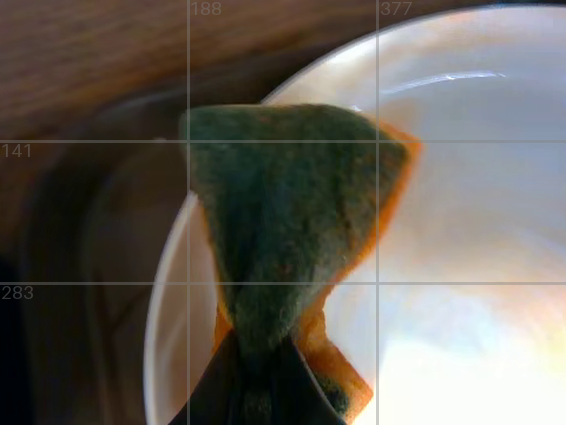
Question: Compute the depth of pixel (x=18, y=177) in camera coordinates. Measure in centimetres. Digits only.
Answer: 13.8

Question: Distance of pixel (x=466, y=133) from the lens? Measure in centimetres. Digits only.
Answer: 12.2

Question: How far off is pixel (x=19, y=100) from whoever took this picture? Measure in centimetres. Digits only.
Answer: 14.3

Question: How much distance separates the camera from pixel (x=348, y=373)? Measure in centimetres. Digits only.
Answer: 11.5

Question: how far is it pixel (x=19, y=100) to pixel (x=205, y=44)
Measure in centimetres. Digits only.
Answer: 7.7

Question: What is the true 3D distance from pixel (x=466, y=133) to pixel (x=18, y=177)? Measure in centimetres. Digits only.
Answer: 15.8

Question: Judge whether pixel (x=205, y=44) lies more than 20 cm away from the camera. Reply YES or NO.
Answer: NO

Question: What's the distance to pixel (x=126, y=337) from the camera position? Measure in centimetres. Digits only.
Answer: 12.8

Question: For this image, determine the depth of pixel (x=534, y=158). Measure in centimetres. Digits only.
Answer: 12.2

